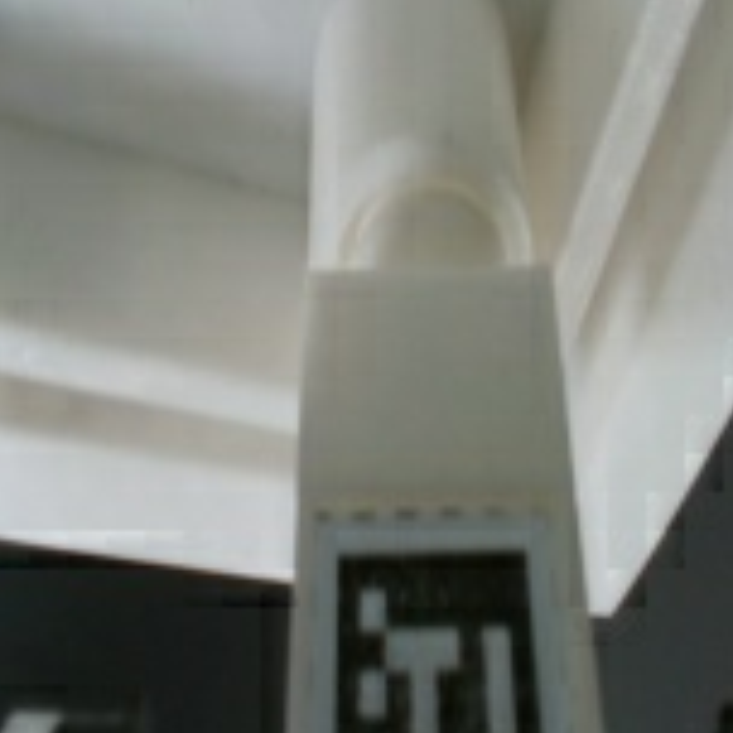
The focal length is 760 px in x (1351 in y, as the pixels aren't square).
Q1. Range to the point at 60,272? (Unit: millimetres)
A1. approximately 127 millimetres

Q2. Range to the point at 151,585? (Unit: millimetres)
A2. approximately 203 millimetres

Q3. Range to the point at 31,180? (Unit: millimetres)
A3. approximately 133 millimetres

Q4. Range to the point at 98,610? (Unit: millimetres)
A4. approximately 208 millimetres

Q5. Range to the point at 393,65? (Unit: millimetres)
A5. approximately 108 millimetres

